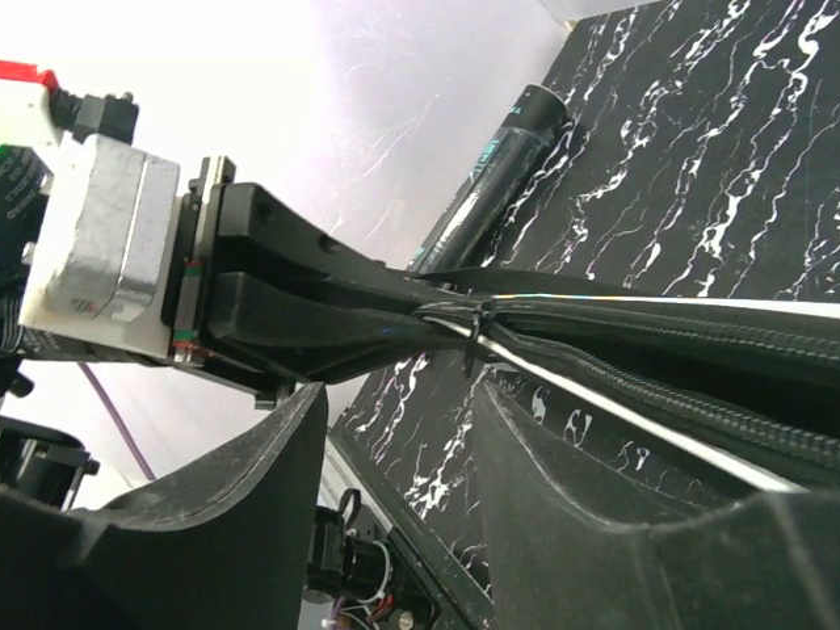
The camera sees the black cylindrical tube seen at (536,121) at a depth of 28.6 in.
